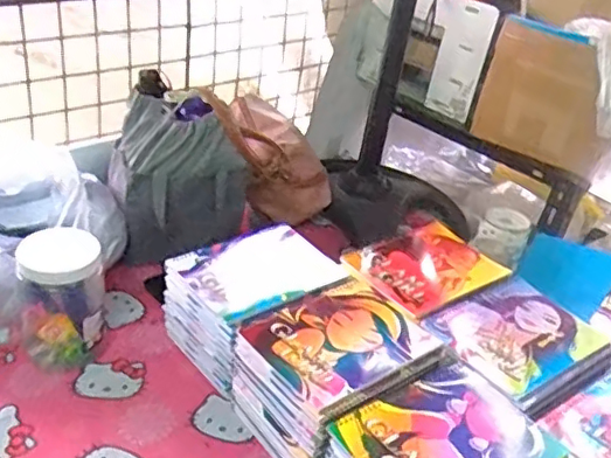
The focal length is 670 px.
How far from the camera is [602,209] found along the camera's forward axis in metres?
1.563

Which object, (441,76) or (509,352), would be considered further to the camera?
(441,76)

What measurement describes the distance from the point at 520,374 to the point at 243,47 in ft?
2.450

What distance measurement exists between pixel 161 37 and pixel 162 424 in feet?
2.029

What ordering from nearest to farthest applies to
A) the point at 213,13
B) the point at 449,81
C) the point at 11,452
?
the point at 11,452
the point at 213,13
the point at 449,81

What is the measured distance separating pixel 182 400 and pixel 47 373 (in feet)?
0.579

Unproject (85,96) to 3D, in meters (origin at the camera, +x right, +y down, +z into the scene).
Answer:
(-0.341, -0.206, 1.027)

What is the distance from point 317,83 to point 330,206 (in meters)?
0.323

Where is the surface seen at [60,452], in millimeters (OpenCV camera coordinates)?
(-271, 247, 729)

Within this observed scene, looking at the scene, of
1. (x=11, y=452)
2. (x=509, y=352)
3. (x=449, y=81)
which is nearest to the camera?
(x=11, y=452)

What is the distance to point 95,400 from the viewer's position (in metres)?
0.812

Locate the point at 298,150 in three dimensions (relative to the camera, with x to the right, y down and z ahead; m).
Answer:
(-0.012, -0.129, 1.094)

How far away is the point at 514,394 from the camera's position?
0.747 meters

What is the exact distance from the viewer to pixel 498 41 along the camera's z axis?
1140mm

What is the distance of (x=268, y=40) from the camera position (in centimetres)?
123.9

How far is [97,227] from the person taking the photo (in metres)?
0.934

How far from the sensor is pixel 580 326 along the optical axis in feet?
2.848

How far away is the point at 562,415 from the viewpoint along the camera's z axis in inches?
28.60

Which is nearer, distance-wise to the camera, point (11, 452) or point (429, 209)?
point (11, 452)

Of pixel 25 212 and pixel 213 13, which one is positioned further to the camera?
pixel 213 13

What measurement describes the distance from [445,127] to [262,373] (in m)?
0.750

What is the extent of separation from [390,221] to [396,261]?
322mm

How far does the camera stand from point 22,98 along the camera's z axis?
96.6 cm
